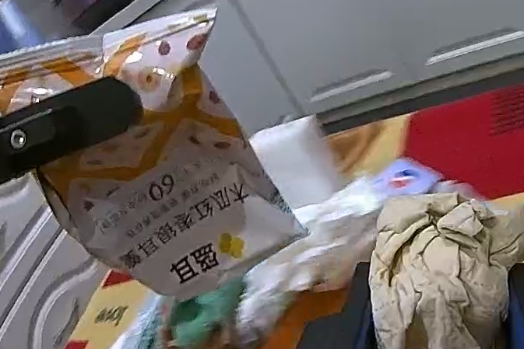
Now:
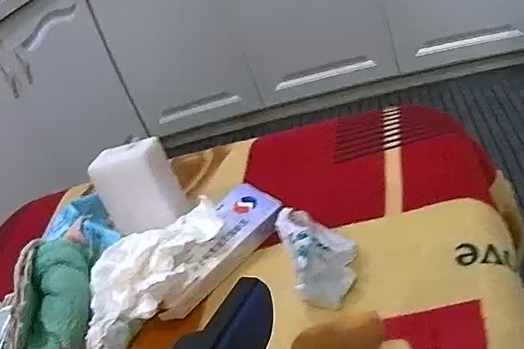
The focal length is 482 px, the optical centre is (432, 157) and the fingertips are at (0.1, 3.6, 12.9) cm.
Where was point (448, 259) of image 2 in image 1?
out of view
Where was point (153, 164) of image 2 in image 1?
[309, 141]
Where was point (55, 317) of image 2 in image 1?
[208, 291]
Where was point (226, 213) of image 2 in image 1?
[384, 187]
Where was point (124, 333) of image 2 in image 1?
[278, 304]
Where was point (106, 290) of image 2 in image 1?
[261, 263]
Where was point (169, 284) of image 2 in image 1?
[326, 257]
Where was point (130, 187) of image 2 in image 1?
[285, 165]
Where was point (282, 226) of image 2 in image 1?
[441, 199]
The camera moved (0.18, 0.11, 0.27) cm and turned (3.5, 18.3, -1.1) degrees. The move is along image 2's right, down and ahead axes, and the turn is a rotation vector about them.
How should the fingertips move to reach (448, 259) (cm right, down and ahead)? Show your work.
Same point in image 1: out of view, so can't triangulate
Estimated depth ≈ 28.4 cm
Right of the camera = (x − centre x) × depth / focal length = (448 − 432) × 28.4 / 482 = 0.9 cm
Down from the camera = (y − centre y) × depth / focal length = (259 − 157) × 28.4 / 482 = 6.0 cm
From the fingertips = (right, down, depth) − fingertips = (0.9, 6.0, 28.4) − (0.1, 3.6, 12.9) = (0.8, 2.4, 15.5) cm
Between the fingers? no
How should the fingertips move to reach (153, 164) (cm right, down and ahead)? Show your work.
Same point in image 1: (309, 141)
Lens distortion: too large to triangulate
Estimated depth ≈ 29.0 cm
Right of the camera ≈ -19.1 cm
Down from the camera ≈ 0.5 cm
From the fingertips = (right, down, depth) − fingertips = (-19.1, 0.5, 29.0) − (0.1, 3.6, 12.9) = (-19.2, -3.1, 16.1) cm
Between the fingers? no
